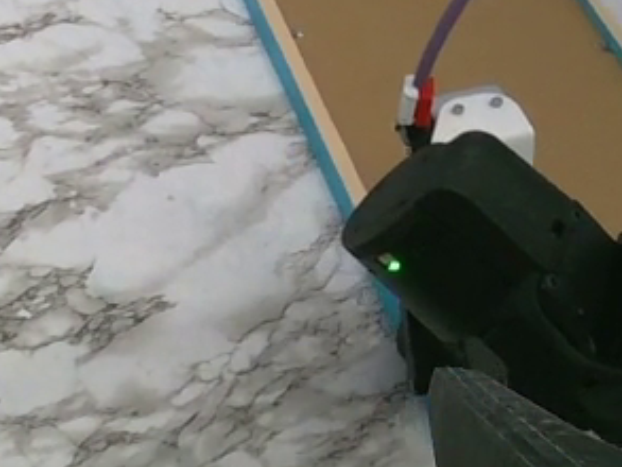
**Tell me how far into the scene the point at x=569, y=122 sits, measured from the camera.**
71.0cm.

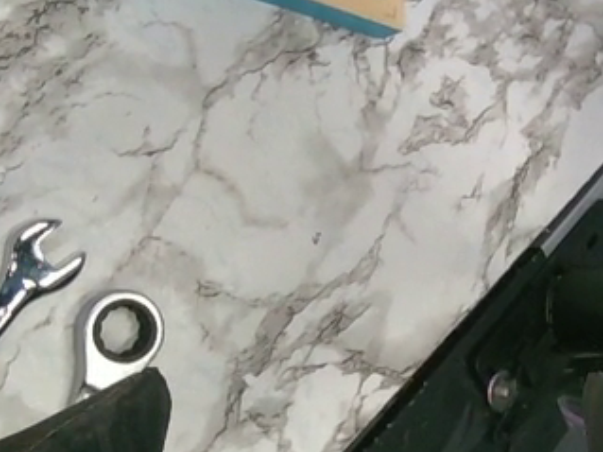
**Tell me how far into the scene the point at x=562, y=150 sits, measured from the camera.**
53.4cm.

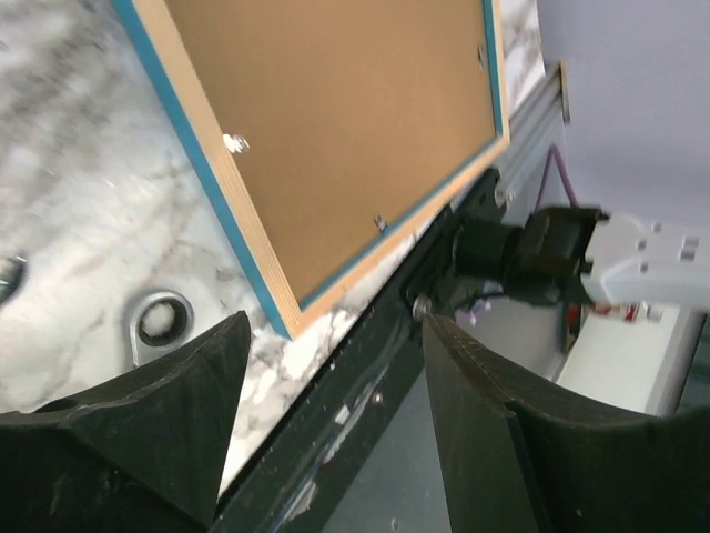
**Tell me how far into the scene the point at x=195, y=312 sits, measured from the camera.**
26.4cm.

